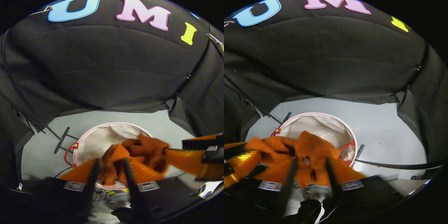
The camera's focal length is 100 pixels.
The direct distance between the pale grey floor at (384, 130) and the surface at (285, 51) works out to 1046 millimeters.
The direct distance between the surface at (366, 88) and the surface at (232, 127) works out to 1476 millimeters.
The direct distance between the surface at (289, 63) and the surface at (385, 131) works out to 1001 millimeters.
The direct distance between the surface at (382, 170) and the surface at (382, 98) works out to 767 millimeters.
Seen from the camera, the pale grey floor at (384, 130) lies at a depth of 835 millimeters.
